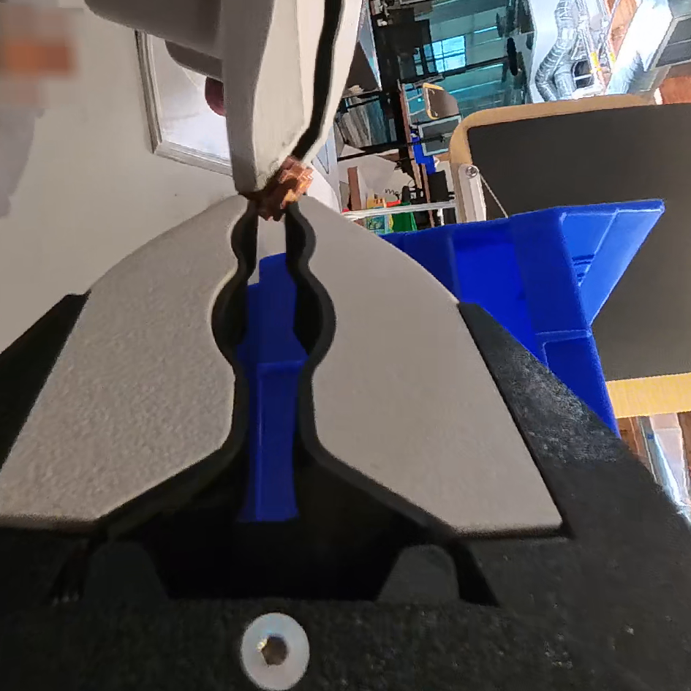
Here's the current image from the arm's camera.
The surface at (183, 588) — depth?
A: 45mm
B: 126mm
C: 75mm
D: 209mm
D
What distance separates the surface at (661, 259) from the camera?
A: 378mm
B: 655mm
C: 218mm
B
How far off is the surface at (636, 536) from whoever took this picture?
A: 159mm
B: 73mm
B
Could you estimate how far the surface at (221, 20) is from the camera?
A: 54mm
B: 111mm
B
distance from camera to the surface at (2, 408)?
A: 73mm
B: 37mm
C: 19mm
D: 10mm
A
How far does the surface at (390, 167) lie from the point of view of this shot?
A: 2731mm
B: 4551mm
B
